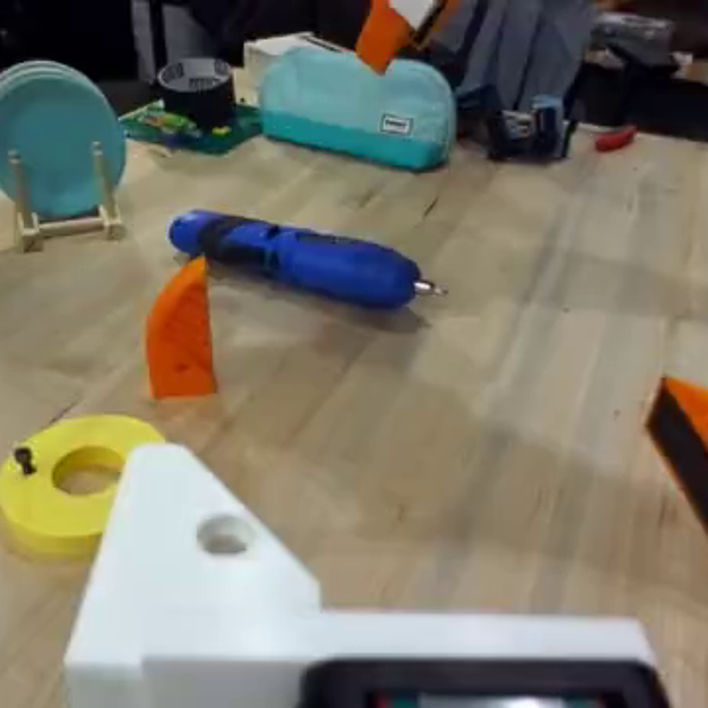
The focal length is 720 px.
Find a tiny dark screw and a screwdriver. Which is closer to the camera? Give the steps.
Tiny dark screw: pixel (22, 453), depth ~ 36.4 cm
Screwdriver: pixel (347, 268), depth ~ 51.4 cm
Comparison: 36.4 < 51.4
Closer: tiny dark screw
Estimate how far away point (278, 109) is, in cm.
80.2
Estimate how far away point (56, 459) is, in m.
0.379
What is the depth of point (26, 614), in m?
0.321
